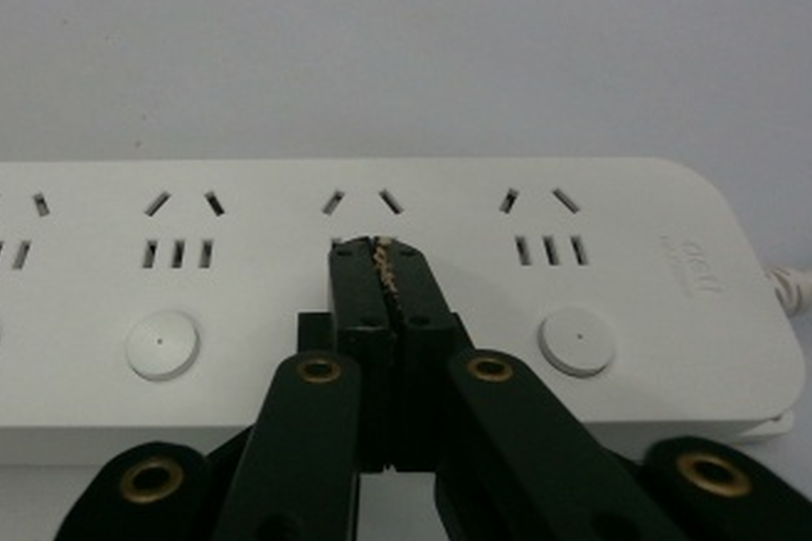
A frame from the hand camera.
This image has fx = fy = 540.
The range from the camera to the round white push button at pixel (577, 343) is 4 inches.
